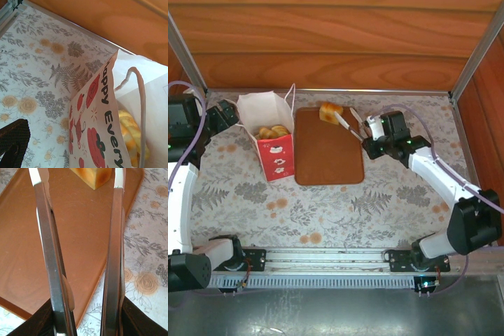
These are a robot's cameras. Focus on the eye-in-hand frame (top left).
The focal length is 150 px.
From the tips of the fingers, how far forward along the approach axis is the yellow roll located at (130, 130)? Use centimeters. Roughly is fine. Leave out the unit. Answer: 15
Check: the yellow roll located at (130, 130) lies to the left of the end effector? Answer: no
